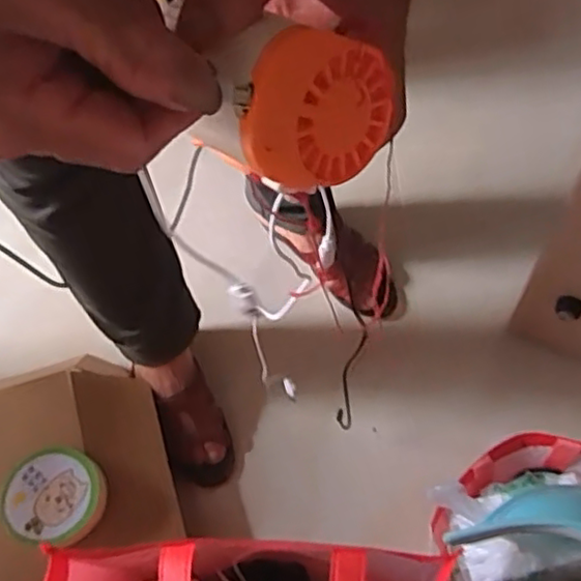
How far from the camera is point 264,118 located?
22.5 centimetres

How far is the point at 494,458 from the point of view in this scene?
0.669m

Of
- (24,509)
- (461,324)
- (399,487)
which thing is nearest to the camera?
(24,509)

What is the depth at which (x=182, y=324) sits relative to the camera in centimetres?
75.2

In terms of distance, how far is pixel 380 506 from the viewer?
2.477 ft

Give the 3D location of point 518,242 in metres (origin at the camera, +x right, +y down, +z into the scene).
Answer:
(0.296, -0.062, 0.852)

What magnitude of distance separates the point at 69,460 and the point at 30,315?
0.289 m

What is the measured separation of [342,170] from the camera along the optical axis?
26.3cm

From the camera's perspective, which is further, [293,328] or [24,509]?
[293,328]

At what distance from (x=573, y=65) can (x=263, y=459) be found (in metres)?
0.830

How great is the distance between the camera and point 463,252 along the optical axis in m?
0.878

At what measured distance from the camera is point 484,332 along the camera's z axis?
83.5cm

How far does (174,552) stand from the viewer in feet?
1.539

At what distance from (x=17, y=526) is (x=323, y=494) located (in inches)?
12.76

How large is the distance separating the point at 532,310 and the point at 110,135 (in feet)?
2.408

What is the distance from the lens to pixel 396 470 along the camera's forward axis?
0.774 meters

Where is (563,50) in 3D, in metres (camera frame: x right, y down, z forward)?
(0.460, -0.402, 1.120)

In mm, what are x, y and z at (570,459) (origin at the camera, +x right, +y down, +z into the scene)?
(298, 179, 674)

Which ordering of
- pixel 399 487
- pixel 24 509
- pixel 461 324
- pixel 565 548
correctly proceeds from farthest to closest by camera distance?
1. pixel 461 324
2. pixel 399 487
3. pixel 24 509
4. pixel 565 548

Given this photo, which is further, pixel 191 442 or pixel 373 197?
pixel 373 197

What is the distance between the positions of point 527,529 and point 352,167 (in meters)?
0.430

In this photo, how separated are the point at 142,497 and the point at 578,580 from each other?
457 mm

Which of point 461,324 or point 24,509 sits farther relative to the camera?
point 461,324
